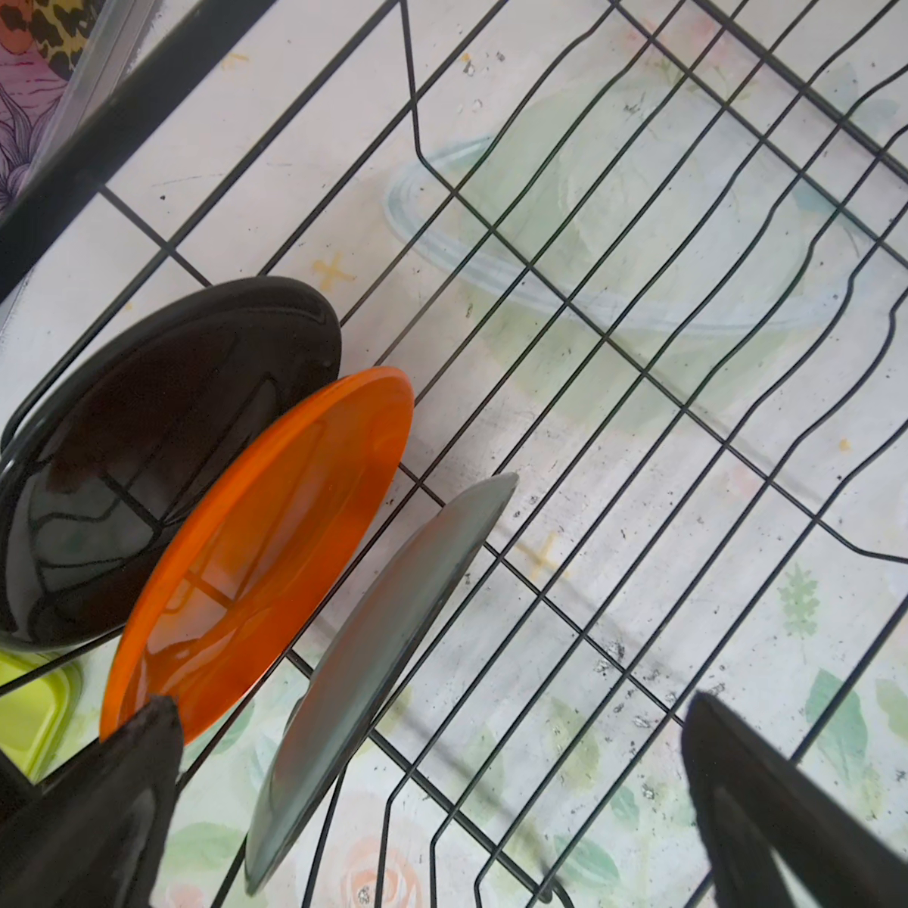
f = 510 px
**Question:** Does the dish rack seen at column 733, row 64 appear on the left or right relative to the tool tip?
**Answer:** Right

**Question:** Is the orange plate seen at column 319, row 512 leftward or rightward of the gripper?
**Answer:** Left

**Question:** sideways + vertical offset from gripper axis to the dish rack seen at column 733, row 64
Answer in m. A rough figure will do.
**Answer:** Right by 0.18 metres, then up by 0.14 metres

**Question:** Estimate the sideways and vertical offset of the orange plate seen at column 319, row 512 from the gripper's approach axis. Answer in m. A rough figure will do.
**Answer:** Left by 0.05 metres, then down by 0.05 metres

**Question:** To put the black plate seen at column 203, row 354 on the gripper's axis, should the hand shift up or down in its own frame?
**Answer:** Up

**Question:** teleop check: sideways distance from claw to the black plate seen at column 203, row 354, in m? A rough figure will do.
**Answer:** Left by 0.07 metres

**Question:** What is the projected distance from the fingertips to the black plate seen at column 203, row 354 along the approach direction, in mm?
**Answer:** 91 millimetres

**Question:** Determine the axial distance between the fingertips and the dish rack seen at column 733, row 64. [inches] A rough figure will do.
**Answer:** 11 inches

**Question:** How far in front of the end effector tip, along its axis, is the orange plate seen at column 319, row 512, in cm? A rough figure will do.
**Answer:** 14 centimetres

